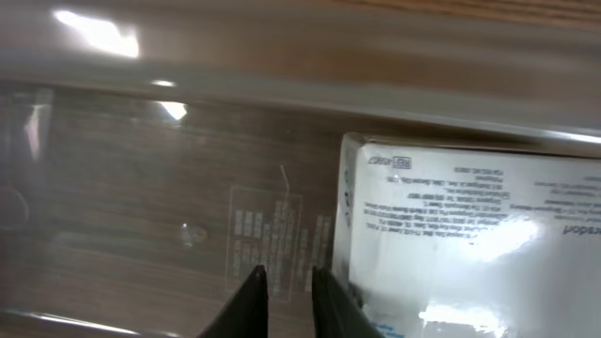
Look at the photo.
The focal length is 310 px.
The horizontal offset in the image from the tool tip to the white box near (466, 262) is 4.6 cm right.
